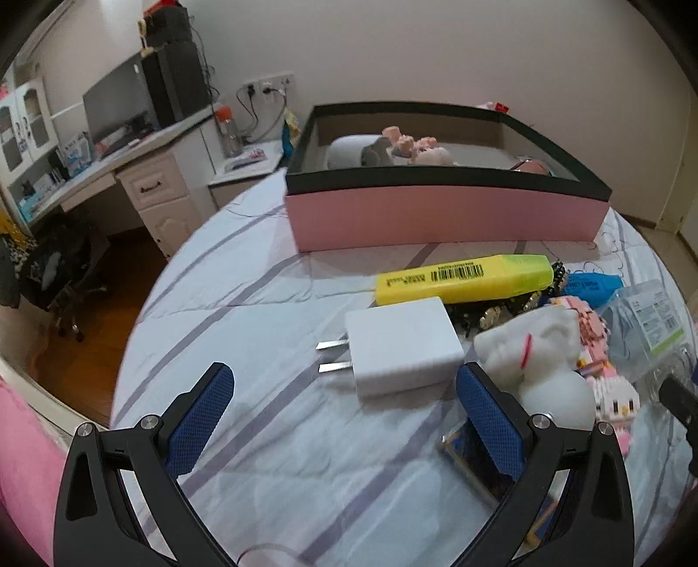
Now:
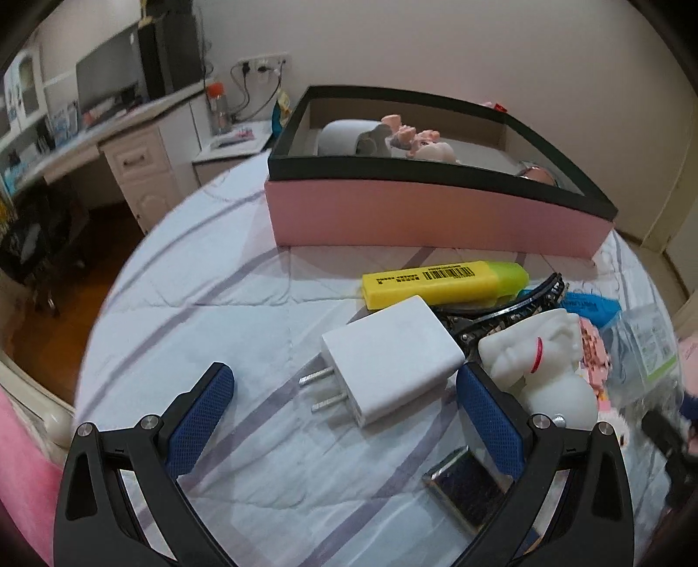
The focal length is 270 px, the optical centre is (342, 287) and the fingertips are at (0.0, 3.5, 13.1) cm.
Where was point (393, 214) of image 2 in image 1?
[398, 216]
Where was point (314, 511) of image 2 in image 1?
[337, 478]
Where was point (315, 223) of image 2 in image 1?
[330, 229]
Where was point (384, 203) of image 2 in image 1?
[389, 206]
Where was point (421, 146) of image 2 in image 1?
[420, 153]
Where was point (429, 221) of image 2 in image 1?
[431, 220]
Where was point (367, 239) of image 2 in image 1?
[378, 240]
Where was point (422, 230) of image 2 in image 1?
[427, 228]
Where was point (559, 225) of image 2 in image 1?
[557, 211]
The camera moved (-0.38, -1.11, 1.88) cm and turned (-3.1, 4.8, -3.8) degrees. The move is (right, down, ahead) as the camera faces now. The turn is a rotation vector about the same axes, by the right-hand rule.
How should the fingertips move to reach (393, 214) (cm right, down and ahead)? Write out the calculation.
Same point in image 1: (398, 216)
Lens distortion: small
Without the rotation = (398, 216) rotated by (3.1, -4.8, 3.8) degrees = (380, 204)
Parallax in x = 380 - 393 = -13 px
Pixels from centre = 380 - 342 = 38 px
Depth = (focal length · move right - pixels from centre · move ahead) / parallax = (270 · (-0.38) - 38 · 1.88) / (-13) = (-102.6 - 71.44) / (-13) = -174.04 / (-13) = 13.4 cm
Right of the camera ≈ 2.6 cm
Down from the camera ≈ -3.8 cm
Offset = (right, down, depth) - fingertips = (2.6, -3.8, 13.4) - (0.0, 3.5, 13.1) = (2.6, -7.3, 0.3) cm
Between the fingers? no
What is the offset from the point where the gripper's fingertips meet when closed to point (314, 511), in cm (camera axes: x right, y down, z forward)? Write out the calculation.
Same point in image 1: (337, 478)
Lens distortion: too large to triangulate
Depth ≈ 7.4 cm
Right of the camera ≈ -1.0 cm
Down from the camera ≈ 8.4 cm
Offset = (right, down, depth) - fingertips = (-1.0, 8.4, 7.4) - (0.0, 3.5, 13.1) = (-1.0, 4.9, -5.7) cm
Between the fingers? no
